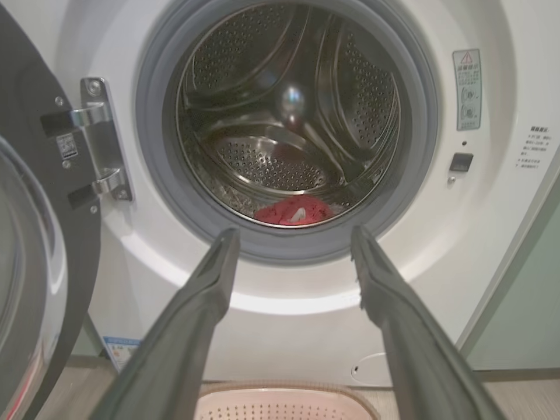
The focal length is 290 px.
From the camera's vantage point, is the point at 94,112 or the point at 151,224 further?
the point at 151,224

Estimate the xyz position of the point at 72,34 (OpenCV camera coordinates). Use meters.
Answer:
(-0.192, -0.162, 0.266)

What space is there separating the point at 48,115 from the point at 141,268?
0.738ft

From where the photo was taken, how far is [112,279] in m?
0.427

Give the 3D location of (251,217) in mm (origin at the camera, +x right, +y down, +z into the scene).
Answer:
(-44, 11, 461)

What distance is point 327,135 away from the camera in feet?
2.256

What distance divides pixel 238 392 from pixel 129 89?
16.89 inches

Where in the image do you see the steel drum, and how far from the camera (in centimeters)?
(287, 111), 67.4 centimeters

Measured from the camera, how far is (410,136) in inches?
12.26

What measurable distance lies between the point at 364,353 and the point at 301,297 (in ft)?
0.534

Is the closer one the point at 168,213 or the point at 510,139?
the point at 510,139

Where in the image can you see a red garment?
(293, 211)

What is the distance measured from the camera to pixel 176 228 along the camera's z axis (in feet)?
1.297

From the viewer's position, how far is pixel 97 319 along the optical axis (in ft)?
1.581

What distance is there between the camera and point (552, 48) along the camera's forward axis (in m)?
0.236

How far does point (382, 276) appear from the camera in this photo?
8.6 centimetres

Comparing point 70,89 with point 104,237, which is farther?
point 104,237

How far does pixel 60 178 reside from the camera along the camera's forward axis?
275 mm

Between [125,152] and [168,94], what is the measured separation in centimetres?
8.8
